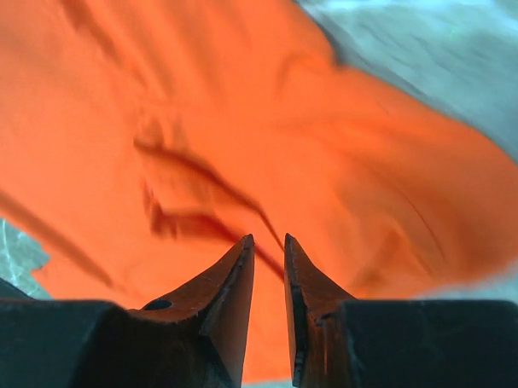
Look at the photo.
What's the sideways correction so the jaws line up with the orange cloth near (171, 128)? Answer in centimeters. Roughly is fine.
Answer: 7 centimeters to the left
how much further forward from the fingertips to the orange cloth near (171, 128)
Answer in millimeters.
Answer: Approximately 94 millimeters
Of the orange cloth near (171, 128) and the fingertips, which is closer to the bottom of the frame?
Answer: The fingertips
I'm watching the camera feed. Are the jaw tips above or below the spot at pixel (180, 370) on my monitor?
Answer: Above
